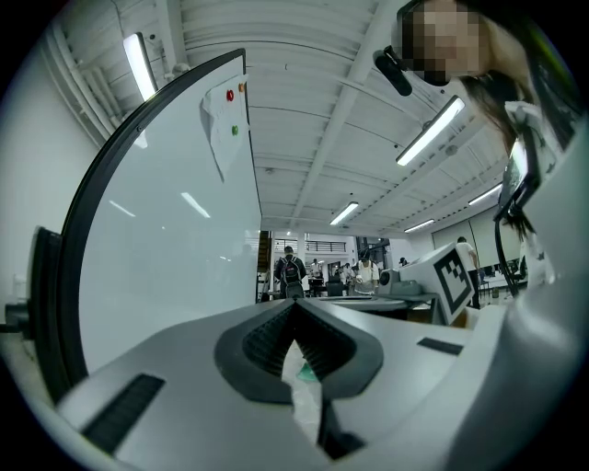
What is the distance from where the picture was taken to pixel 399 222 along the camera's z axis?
3488 millimetres

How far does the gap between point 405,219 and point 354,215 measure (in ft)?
5.42

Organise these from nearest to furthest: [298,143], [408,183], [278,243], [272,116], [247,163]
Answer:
[247,163] → [272,116] → [298,143] → [408,183] → [278,243]

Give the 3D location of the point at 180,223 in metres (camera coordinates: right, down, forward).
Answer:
(-0.169, -0.017, 0.174)

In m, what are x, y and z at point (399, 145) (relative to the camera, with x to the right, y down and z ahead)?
(1.508, -1.265, 1.499)

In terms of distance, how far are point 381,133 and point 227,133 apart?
2.02 metres

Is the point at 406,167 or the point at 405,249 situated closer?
the point at 406,167

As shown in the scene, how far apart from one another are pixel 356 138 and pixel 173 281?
2157mm

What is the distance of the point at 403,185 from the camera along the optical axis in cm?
222.2

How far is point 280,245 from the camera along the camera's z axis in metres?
3.34

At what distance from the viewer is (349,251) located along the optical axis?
3.35 meters

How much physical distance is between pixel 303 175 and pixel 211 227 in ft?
7.55

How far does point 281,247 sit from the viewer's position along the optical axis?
332.2cm

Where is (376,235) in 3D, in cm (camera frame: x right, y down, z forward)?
(227.6, 4.9, 349.5)

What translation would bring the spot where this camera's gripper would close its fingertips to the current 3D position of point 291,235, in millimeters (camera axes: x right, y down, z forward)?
(-78, -10, 3277)

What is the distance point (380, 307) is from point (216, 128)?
381 mm

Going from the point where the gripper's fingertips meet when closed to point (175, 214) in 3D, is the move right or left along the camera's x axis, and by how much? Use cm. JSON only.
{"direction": "left", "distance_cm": 17.4}

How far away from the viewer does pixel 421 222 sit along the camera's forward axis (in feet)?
9.95

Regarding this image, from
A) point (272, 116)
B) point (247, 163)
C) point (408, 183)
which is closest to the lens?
point (247, 163)

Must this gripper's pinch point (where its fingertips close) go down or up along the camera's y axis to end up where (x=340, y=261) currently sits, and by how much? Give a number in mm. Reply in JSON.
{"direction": "down", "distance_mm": 632}

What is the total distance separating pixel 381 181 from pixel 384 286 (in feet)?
9.32

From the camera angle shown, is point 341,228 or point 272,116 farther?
point 341,228

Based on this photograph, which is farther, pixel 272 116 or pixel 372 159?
pixel 372 159

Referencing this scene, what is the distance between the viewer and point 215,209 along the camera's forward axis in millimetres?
297

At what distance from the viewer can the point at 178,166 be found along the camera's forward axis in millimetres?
144

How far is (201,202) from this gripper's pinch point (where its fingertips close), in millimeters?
243

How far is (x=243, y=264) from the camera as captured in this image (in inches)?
25.65
